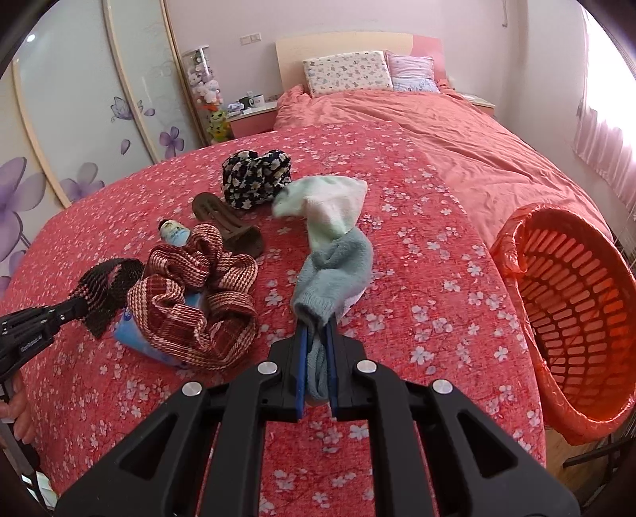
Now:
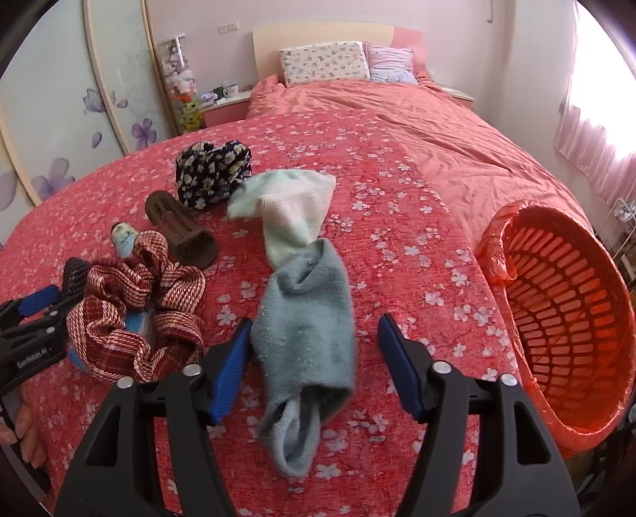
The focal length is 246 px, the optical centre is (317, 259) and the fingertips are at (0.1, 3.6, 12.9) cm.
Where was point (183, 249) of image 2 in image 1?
[232, 243]
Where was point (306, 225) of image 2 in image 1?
[343, 223]
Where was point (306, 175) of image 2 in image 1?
[341, 180]
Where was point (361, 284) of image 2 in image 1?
[390, 272]
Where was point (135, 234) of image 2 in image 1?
[186, 228]
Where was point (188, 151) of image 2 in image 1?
[234, 158]
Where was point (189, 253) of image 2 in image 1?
[238, 246]
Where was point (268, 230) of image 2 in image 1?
[311, 226]
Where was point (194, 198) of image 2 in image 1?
[241, 199]
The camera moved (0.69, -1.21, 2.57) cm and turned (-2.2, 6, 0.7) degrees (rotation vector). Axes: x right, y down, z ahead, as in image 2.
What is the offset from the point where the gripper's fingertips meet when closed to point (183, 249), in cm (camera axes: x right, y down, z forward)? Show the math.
Same point in image 1: (232, 243)
Lens distortion: too large to triangulate
Estimated depth: about 14.8 cm
Right of the camera: about -9.1 cm
Down from the camera: about -0.6 cm
From the fingertips = (right, down, depth) - fingertips = (-9.1, -0.6, 14.8) - (0.1, 3.6, 12.9) = (-9.2, -4.2, 1.9) cm
Between the fingers? no
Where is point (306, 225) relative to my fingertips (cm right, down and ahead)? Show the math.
Same point in image 1: (343, 223)
Lens distortion: small
With the camera's turn undone = (343, 223) rotated by (2.2, -6, -0.7) degrees = (317, 213)
Disparity in y = 213 - 225 = -12 px
Pixels from centre = 213 - 259 = -46 px
Depth = (focal length * move down - pixels from centre * move ahead) / disparity = (246 * (-1.21) - (-46) * 2.57) / (-12) = (-297.66 - (-118.22)) / (-12) = -179.44 / (-12) = 15.0 cm
Right of the camera = (x - centre x) * depth / focal length = (306 - 317) * 15.0 / 246 = -0.7 cm
Down from the camera = (y - centre y) * depth / focal length = (225 - 259) * 15.0 / 246 = -2.1 cm
From the fingertips = (right, down, depth) - fingertips = (-0.7, -2.1, 15.0) - (0.1, 3.6, 12.9) = (-0.8, -5.7, 2.1) cm
Between the fingers? no
